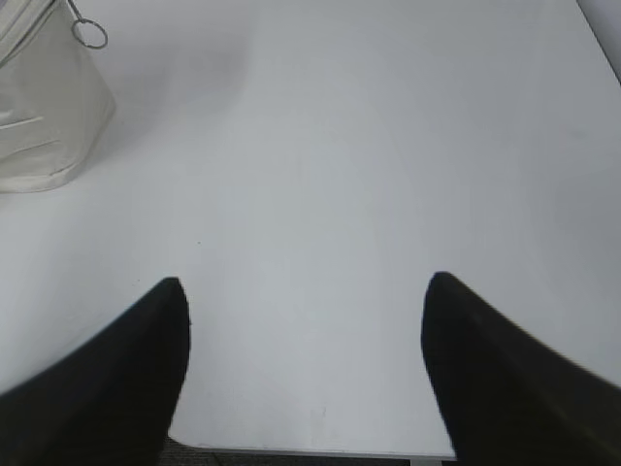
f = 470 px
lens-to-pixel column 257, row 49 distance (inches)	21.5
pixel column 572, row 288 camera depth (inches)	13.6
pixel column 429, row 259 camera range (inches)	14.4
